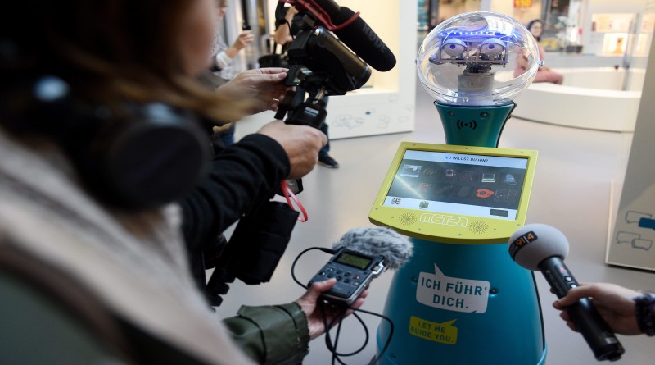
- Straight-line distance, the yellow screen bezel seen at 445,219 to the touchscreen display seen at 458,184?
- approximately 0.12 m
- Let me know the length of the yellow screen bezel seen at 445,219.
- approximately 0.43 m
